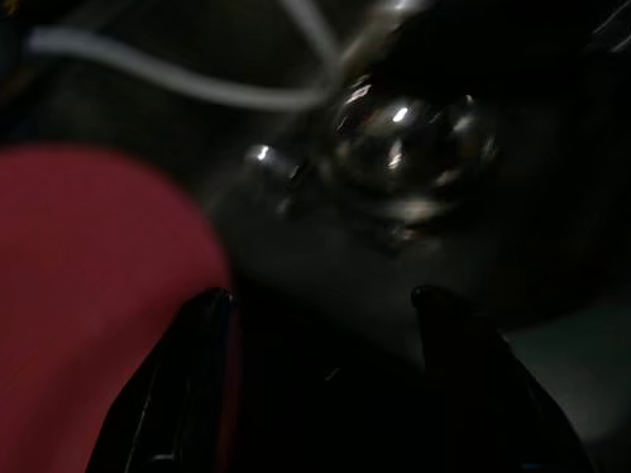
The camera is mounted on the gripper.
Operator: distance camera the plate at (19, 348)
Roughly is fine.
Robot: Around 0.17 metres.
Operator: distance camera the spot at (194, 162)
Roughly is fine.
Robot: Around 0.45 metres.
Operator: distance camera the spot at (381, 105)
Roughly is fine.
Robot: Around 0.47 metres.
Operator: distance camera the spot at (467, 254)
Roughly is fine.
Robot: Around 0.43 metres.
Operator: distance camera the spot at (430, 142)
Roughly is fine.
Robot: Around 0.46 metres.
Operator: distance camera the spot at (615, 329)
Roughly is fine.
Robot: Around 0.17 metres.
